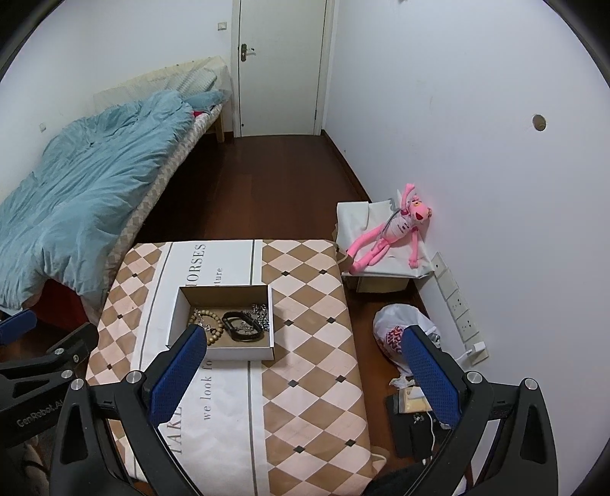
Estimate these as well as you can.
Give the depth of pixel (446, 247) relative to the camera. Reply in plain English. The depth is 74.3 centimetres.
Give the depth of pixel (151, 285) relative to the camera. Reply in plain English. The depth is 46.5 centimetres.
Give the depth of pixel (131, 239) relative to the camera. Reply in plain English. The depth is 61.8 centimetres.
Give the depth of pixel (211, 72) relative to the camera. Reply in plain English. The depth is 147.9 centimetres.
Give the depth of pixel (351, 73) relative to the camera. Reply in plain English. The depth is 128.9 centimetres.
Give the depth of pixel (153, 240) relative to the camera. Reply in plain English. The depth is 115.7 centimetres.
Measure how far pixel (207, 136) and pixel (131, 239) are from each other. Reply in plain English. Best guess: 195.2 centimetres.
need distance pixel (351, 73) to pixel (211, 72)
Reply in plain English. I get 122.3 centimetres.
